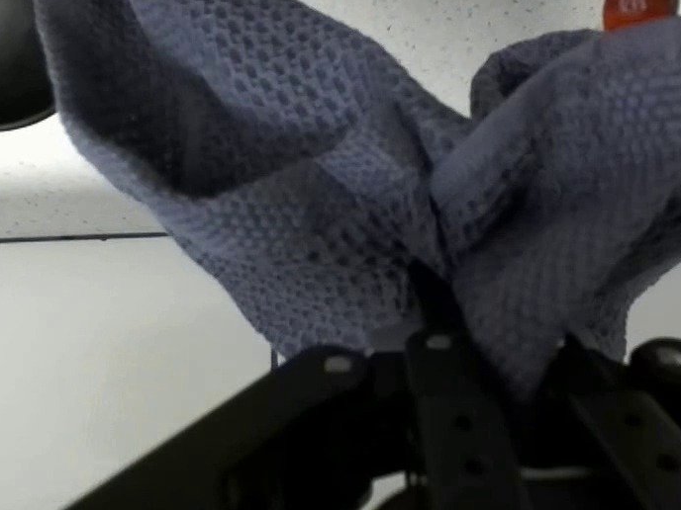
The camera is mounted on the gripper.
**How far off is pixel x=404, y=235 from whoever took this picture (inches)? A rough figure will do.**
Approx. 6 in.

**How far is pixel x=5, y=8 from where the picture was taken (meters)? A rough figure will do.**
Approx. 0.33 m.

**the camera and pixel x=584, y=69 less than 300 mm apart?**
Yep.

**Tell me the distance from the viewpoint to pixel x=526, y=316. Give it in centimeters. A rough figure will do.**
Approx. 12 cm.

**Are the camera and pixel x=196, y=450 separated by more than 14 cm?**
Nope.

